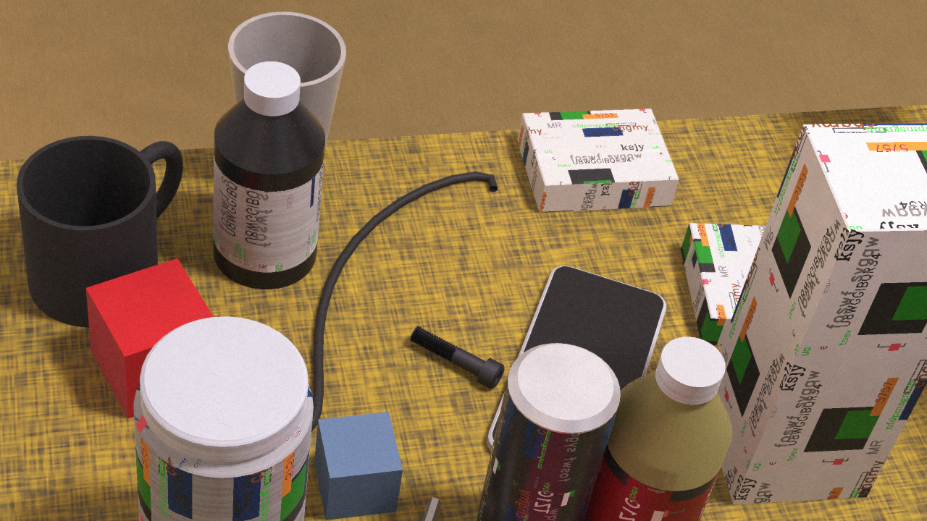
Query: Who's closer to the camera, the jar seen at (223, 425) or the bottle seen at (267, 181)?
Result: Between the jar seen at (223, 425) and the bottle seen at (267, 181), the lens is nearest to the jar.
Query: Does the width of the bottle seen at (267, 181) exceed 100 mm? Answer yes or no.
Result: No
